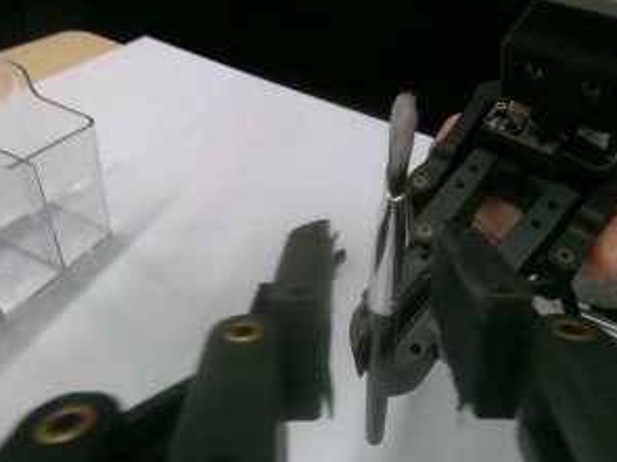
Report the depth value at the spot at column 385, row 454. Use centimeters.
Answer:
23 cm
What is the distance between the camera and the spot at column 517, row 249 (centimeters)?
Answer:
14 cm
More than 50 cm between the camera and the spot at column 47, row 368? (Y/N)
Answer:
N
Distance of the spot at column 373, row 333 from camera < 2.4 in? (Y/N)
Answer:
N
